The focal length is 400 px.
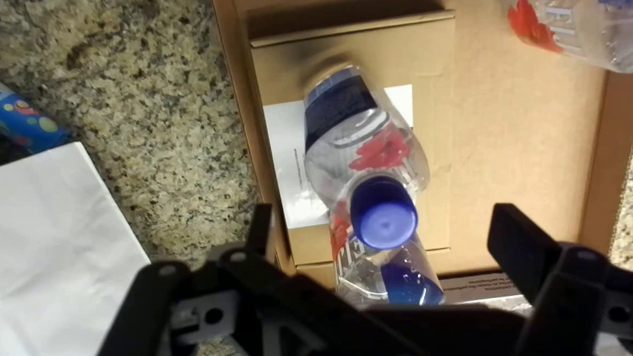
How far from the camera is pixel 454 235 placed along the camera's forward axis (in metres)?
0.434

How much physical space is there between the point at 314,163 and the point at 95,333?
216mm

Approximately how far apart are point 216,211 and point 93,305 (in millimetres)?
147

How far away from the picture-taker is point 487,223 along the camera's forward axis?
1.404 feet

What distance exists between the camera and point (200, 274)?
0.114 m

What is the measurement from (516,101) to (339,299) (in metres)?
0.344

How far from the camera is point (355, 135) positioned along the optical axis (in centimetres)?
21.5

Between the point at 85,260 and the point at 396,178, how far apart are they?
0.840 feet

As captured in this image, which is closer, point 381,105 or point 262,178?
point 381,105

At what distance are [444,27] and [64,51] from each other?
32.0 cm

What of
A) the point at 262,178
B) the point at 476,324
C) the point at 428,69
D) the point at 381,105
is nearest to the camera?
the point at 476,324

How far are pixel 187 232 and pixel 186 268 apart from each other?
1.110 ft

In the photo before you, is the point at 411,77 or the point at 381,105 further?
the point at 411,77

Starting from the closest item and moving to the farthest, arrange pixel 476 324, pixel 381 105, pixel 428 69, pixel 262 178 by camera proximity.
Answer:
pixel 476 324, pixel 381 105, pixel 428 69, pixel 262 178

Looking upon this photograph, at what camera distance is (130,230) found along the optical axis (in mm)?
374

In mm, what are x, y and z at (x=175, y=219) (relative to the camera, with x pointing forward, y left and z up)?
(422, 151, -45)

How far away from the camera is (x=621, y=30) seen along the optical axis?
0.216 meters

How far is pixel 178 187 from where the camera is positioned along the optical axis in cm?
40.5

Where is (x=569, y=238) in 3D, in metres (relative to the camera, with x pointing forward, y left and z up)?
(0.438, -0.275, -0.066)

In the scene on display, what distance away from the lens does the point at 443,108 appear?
1.133 feet

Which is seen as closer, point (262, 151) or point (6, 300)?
point (6, 300)

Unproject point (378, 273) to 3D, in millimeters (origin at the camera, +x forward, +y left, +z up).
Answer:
(275, -43, -66)

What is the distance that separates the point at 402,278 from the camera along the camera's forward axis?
0.266 meters
